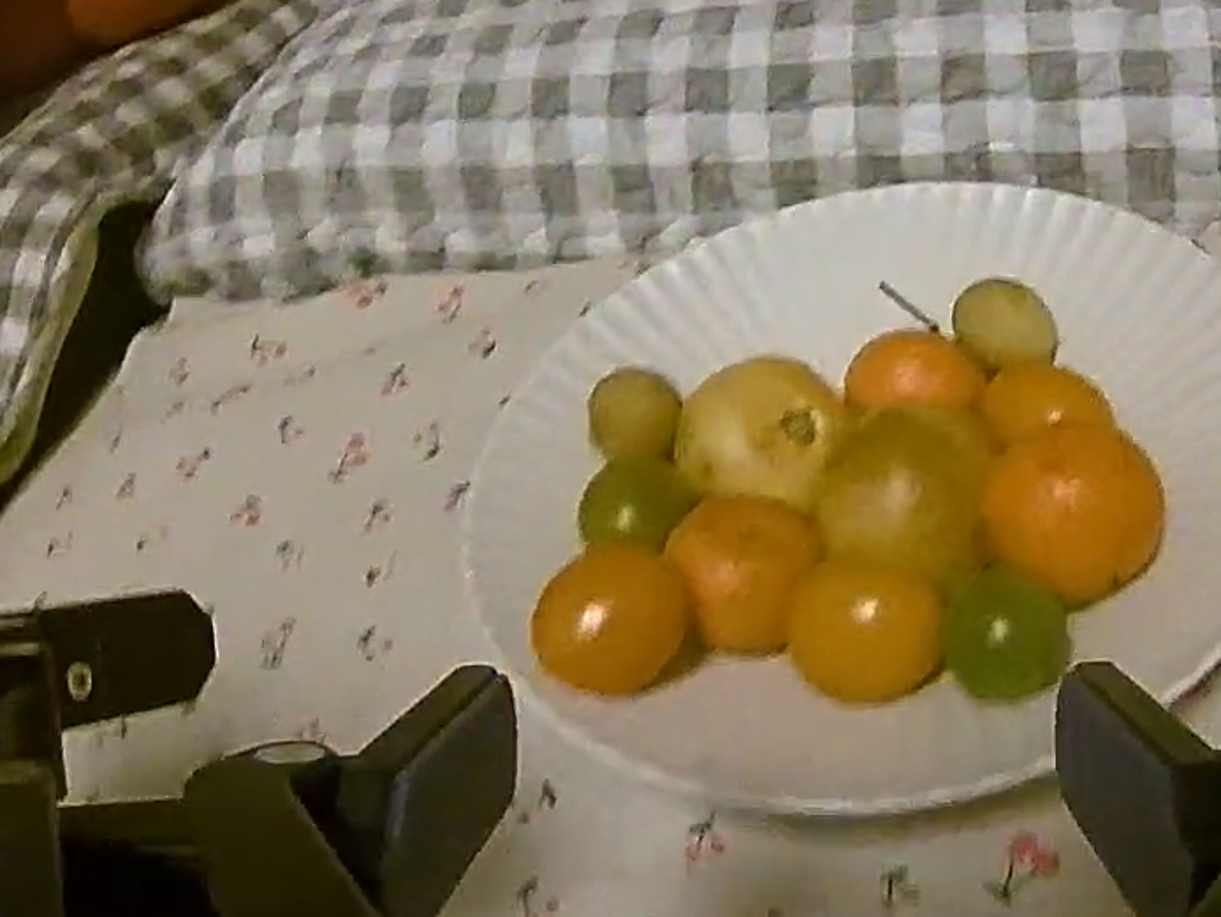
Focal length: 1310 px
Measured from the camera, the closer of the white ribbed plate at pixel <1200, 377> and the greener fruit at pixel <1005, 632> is the greener fruit.
